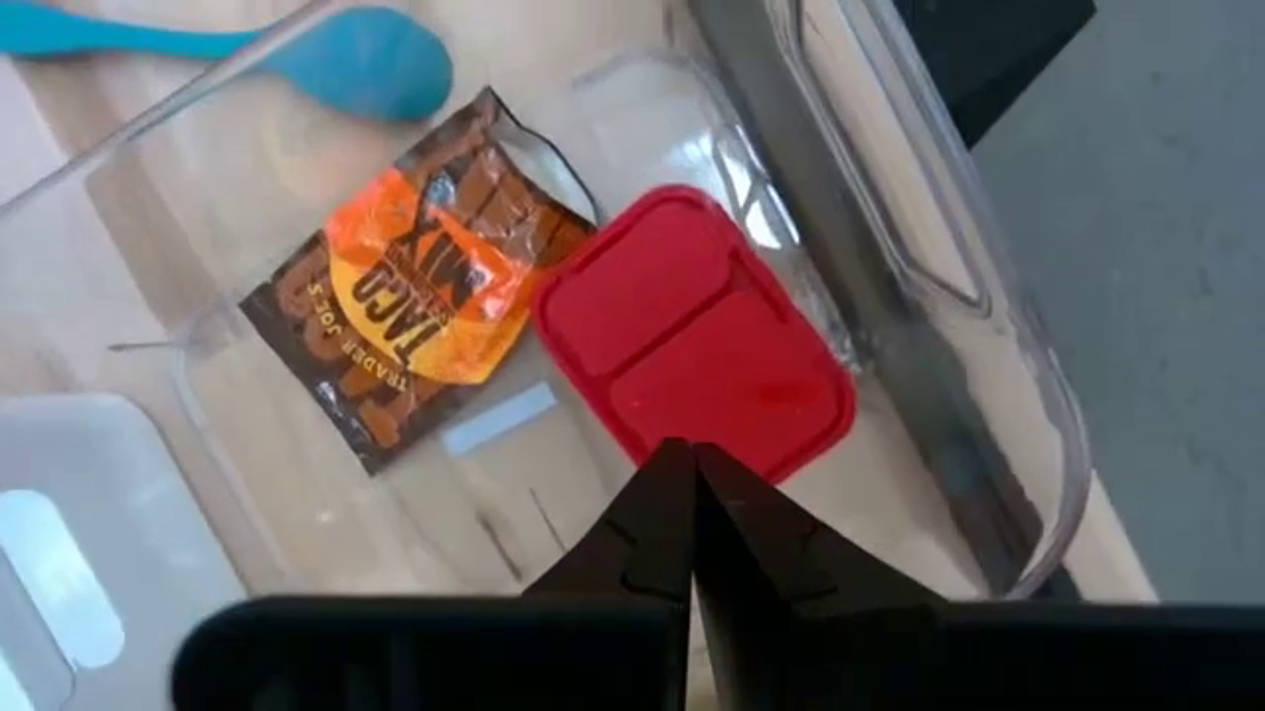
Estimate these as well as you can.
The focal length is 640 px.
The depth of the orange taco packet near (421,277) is 21.3 centimetres.
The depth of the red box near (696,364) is 13.2 centimetres.
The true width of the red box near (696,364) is 6.4 centimetres.
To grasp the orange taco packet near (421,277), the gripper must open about 7.5 centimetres.
